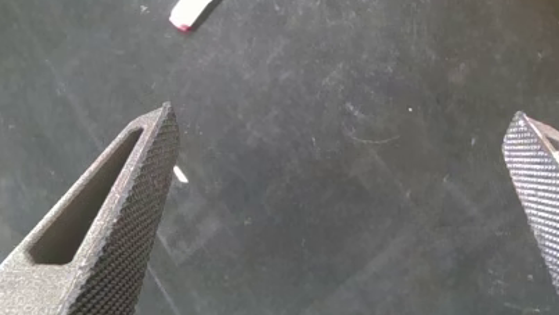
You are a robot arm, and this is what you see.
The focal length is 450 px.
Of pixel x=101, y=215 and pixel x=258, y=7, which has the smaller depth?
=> pixel x=101, y=215
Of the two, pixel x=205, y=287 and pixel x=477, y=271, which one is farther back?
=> pixel x=205, y=287
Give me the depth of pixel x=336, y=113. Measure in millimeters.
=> 288
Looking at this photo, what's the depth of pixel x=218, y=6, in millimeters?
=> 325
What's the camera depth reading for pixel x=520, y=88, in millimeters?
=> 246
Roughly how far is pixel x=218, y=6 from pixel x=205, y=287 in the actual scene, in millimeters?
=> 200
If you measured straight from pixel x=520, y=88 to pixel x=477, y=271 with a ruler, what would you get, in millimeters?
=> 107
